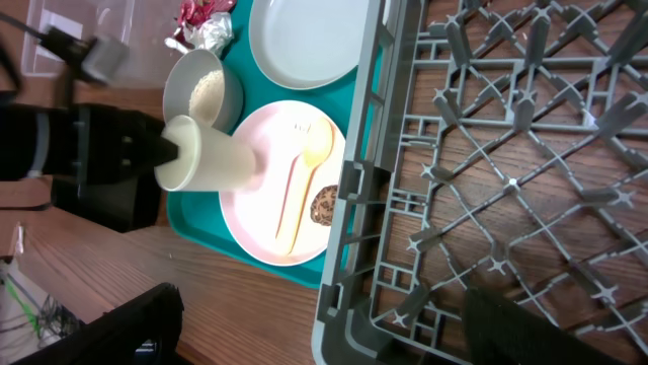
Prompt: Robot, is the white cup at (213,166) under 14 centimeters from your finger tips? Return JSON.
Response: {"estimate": false}

